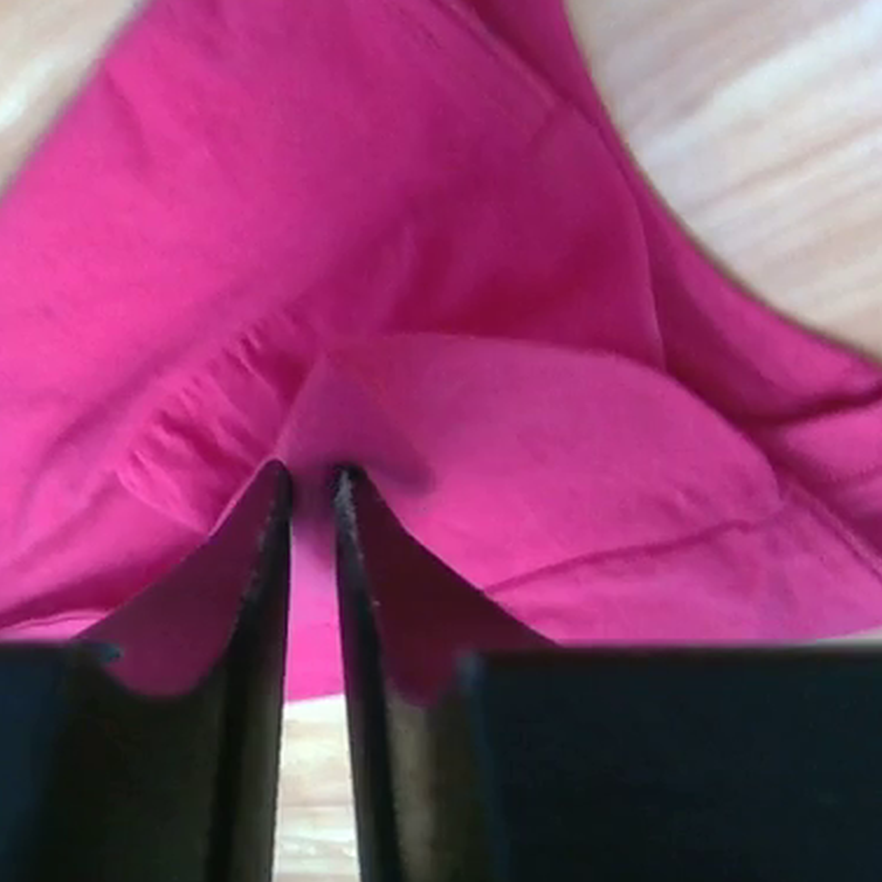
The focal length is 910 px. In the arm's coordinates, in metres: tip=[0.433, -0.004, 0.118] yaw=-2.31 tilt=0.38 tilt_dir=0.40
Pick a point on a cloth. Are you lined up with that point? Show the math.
Cloth: pixel (338, 218)
Going straight down, the gripper lands at: (447, 202)
Gap right in the image ~ -0.027 m
Gap up in the image ~ -0.010 m
Image right, in the arm's axes = (cos(yaw), sin(yaw)) = (cos(-2.31), sin(-2.31)) = (-0.674, -0.739)
Image up, in the arm's axes = (-sin(yaw), cos(yaw)) = (0.739, -0.674)
Move = gap right * image right + gap up * image up = -0.027 * (-0.674, -0.739) + (-0.010) * (0.739, -0.674) = (0.011, 0.027) m
Target = tip + move = (0.433, -0.004) + (0.011, 0.027) = (0.444, 0.023) m
Length of the move = sqrt(0.011**2 + 0.027**2) = 0.029 m
Lined up (within 0.02 m)? 0.029 >= 0.02, so no
